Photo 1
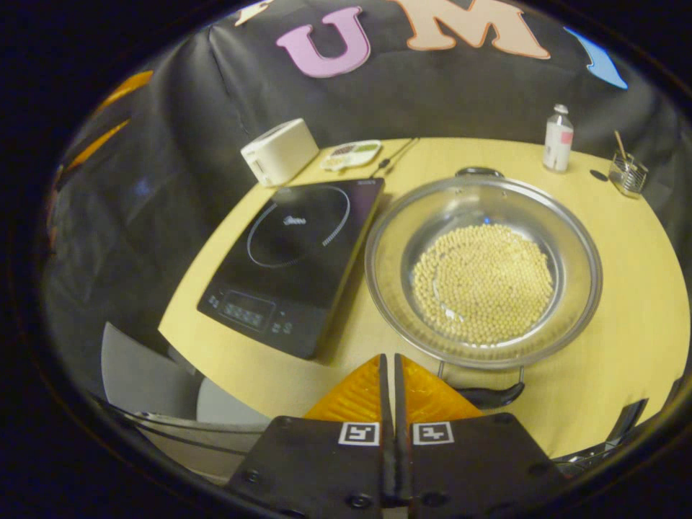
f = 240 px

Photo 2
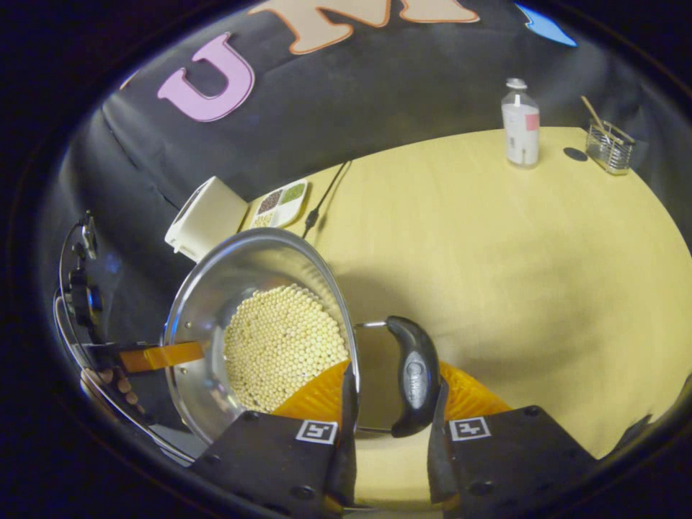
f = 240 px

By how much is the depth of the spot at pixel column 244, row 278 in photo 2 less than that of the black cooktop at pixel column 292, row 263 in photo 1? 57 mm
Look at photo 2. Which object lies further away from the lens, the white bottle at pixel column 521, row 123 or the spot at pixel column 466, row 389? The white bottle at pixel column 521, row 123
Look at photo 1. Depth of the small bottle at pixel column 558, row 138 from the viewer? 250 mm
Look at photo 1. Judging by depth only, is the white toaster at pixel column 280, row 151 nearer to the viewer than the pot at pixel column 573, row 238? No
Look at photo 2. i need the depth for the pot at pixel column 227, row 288 263 mm
